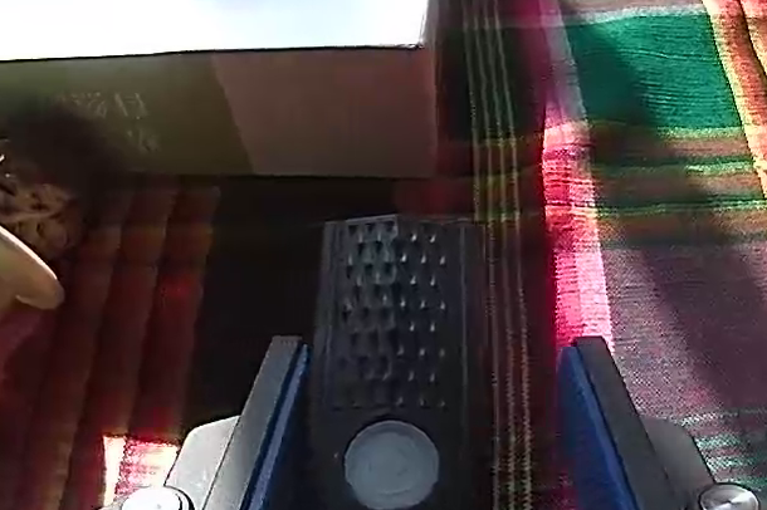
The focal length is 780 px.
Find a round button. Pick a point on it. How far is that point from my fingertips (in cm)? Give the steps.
Where the fingertips would meet: at (435, 377), depth ≈ 12.9 cm
Round button: at (389, 464), depth ≈ 10.1 cm
Forward = object depth - fingertip depth = 10.1 - 12.9 = -2.8 cm
Right of the fingertips ≈ -0.7 cm
Down from the fingertips ≈ 0.5 cm
Total distance = sqrt(forward^2 + right^2 + down^2) = sqrt((-2.8)^2 + (-0.7)^2 + 0.5^2) = 2.9 cm
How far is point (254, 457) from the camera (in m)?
0.09
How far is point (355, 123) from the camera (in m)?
0.14
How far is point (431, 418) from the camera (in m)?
0.10
